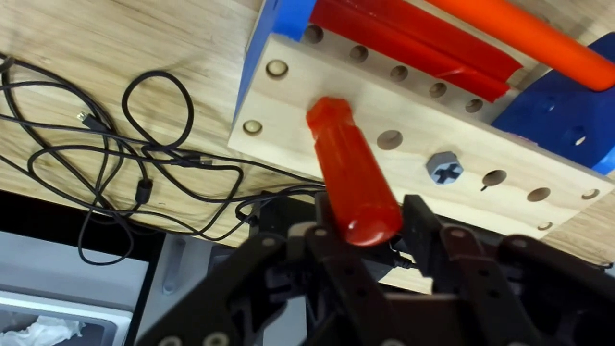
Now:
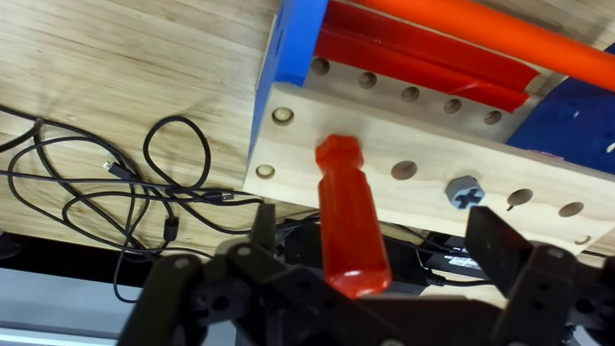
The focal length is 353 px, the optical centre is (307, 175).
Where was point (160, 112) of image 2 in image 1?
[143, 65]
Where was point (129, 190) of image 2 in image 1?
[102, 146]
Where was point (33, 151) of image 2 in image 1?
[1, 92]
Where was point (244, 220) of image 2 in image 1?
[220, 189]
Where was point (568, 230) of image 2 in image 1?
[533, 215]
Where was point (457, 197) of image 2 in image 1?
[437, 171]
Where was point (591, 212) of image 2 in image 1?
[556, 198]
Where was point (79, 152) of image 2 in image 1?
[51, 100]
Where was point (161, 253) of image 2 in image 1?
[131, 215]
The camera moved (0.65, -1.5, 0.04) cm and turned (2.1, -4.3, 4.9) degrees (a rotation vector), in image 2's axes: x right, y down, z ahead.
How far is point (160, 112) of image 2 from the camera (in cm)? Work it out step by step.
Same point in image 1: (143, 65)
Lens distortion: small
With the camera's turn undone = (143, 65) rotated by (-2.1, 4.3, -4.9) degrees = (168, 95)
Parallax in y = 95 - 112 = -17 px
Pixels from centre = 95 - 175 = -80 px
Depth = (focal length * move down - pixels from centre * move ahead) / parallax = (353 * (-1.5) - (-80) * 0.04) / (-17) = (-529.5 - (-3.2)) / (-17) = -526.3 / (-17) = 31.0 cm
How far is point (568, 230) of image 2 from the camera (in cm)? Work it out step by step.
Same point in image 1: (533, 215)
Lens distortion: small
With the camera's turn undone = (533, 215) rotated by (-2.1, 4.3, -4.9) degrees = (577, 209)
Parallax in y = 209 - 230 = -21 px
Pixels from centre = 209 - 175 = 34 px
Depth = (focal length * move down - pixels from centre * move ahead) / parallax = (353 * (-1.5) - 34 * 0.04) / (-21) = (-529.5 - 1.36) / (-21) = -530.86 / (-21) = 25.3 cm
